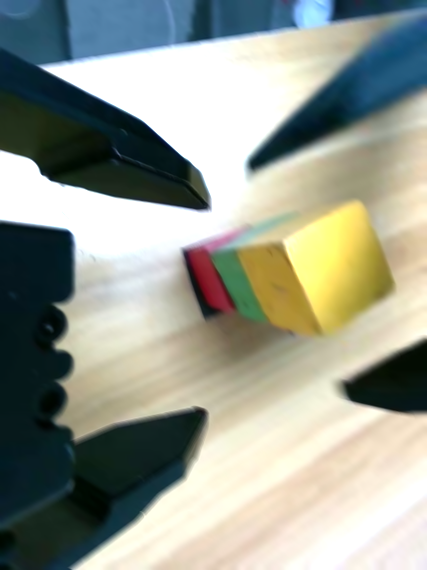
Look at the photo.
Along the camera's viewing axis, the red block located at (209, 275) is 20.4 cm out.
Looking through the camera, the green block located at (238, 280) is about 17.3 cm away.
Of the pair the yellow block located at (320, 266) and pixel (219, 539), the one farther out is pixel (219, 539).
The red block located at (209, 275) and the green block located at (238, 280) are 3.5 cm apart.
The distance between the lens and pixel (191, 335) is 23.0 cm.
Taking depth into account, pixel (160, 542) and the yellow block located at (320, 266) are 20.8 cm apart.
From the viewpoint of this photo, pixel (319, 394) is 27.1 cm away.
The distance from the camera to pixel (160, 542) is 22.3 cm.
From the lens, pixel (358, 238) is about 14.1 cm away.
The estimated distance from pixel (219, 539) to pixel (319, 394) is 12.3 cm.
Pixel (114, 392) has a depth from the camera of 21.1 cm.
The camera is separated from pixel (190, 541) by 23.1 cm.
